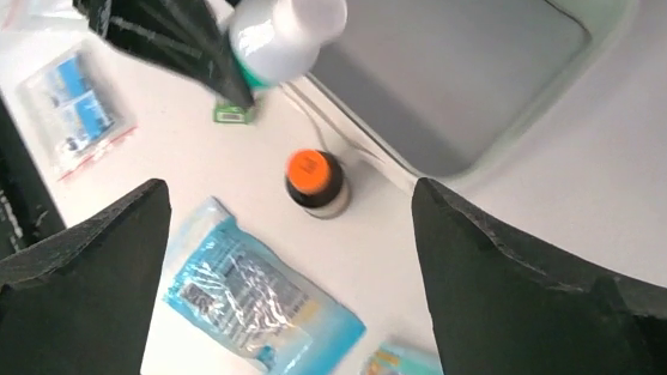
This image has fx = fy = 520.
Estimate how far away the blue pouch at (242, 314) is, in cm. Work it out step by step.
Actual size ~ 8.2 cm
Opposite edges: (219, 342), (285, 265)
Apparent size = sqrt((285 - 219)**2 + (342 - 265)**2) = 101 px
Distance = focal length * actual size / apparent size = 520 * 8.2 / 101 = 42.2 cm
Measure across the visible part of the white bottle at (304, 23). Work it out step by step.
Actual size ~ 5.6 cm
Opposite edges: (232, 48), (347, 10)
Apparent size = sqrt((347 - 232)**2 + (48 - 10)**2) = 121 px
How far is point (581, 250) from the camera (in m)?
0.397
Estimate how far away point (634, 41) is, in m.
0.435
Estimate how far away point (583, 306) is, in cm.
6.4
